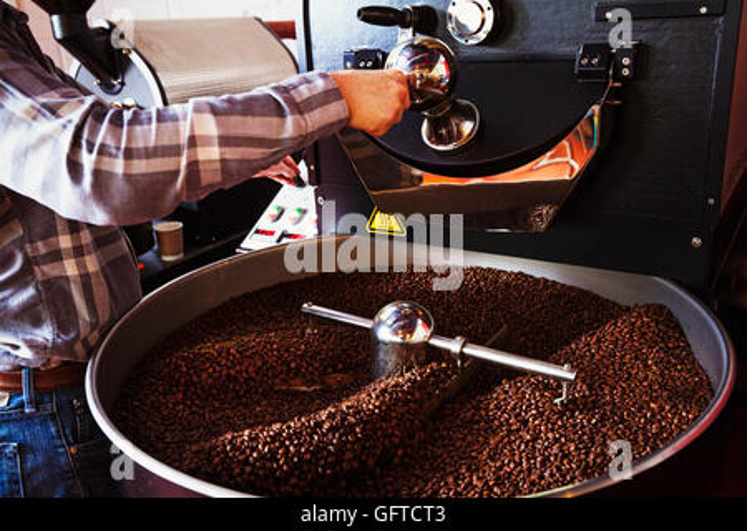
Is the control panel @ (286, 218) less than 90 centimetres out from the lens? No
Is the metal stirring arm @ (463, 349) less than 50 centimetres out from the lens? No
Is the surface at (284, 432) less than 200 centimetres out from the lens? Yes
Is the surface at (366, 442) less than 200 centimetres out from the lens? Yes
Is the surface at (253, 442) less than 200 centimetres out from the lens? Yes
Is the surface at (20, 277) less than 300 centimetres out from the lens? Yes
